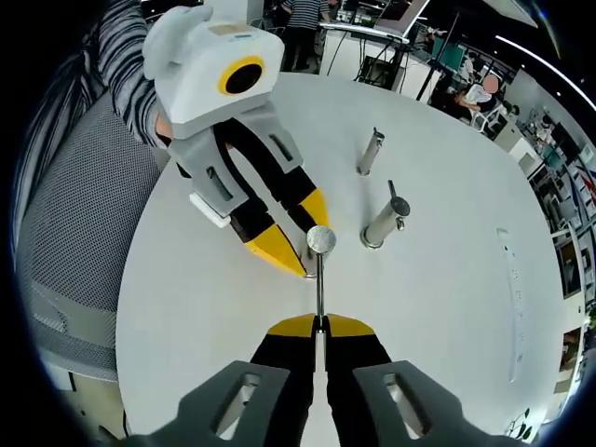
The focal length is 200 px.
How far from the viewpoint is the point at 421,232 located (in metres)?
0.218

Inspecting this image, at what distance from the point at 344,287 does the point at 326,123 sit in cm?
25.9

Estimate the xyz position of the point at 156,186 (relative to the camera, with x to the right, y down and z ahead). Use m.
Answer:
(-0.210, -0.056, 0.204)

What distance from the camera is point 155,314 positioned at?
137 millimetres

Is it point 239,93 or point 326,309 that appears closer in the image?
point 239,93

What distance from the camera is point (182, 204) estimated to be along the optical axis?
19.6cm

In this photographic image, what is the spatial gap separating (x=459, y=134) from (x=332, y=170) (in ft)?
1.541

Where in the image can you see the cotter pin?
(319,283)

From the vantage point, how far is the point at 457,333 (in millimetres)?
160

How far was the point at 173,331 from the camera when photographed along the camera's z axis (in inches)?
5.29

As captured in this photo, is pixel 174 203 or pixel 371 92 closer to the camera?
pixel 174 203

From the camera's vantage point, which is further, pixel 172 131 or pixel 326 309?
pixel 326 309

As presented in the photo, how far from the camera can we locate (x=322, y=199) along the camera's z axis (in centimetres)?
14.9

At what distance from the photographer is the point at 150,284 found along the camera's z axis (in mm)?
149

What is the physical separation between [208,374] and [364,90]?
1.972 ft

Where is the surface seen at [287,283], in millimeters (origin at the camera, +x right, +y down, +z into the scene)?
(-21, 51, 174)

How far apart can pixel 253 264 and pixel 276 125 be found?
12.4cm

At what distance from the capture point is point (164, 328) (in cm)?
13.3
